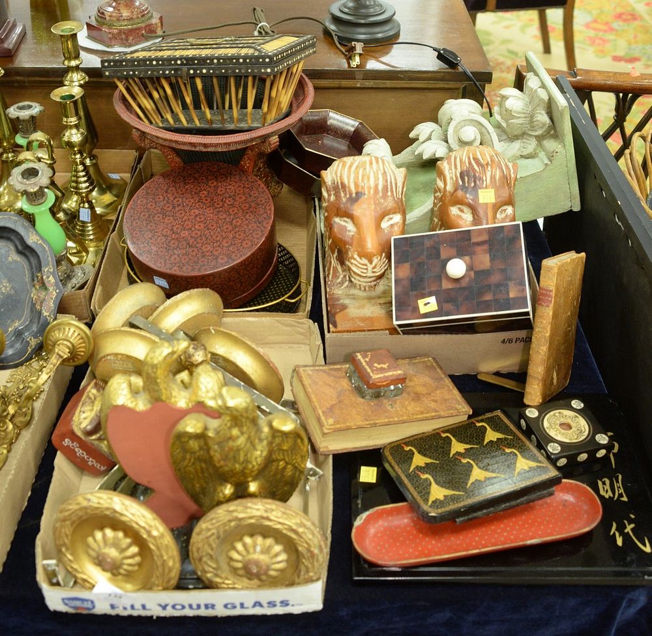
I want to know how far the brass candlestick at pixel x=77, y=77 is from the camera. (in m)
1.375 metres
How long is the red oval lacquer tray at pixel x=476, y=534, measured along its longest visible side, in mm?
258 millimetres
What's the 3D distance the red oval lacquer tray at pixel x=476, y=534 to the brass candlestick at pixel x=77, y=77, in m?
0.764 metres
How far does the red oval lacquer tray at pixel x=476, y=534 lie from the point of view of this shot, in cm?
109.8 centimetres
